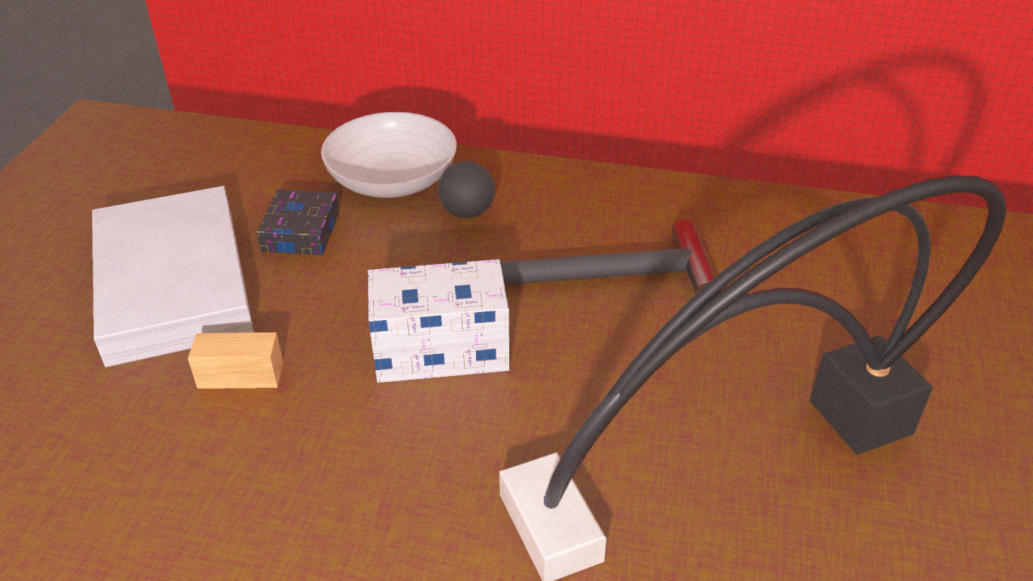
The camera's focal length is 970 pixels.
1. I'm wondering whether the box seen at <298, 222> is less wide than 10 cm. Format: JSON
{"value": true}
2. Can you tell whether the ball is broader than 3 cm? Format: JSON
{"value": true}
3. I'd like the distance from the camera to the ball. Use cm. Format: JSON
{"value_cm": 110.2}
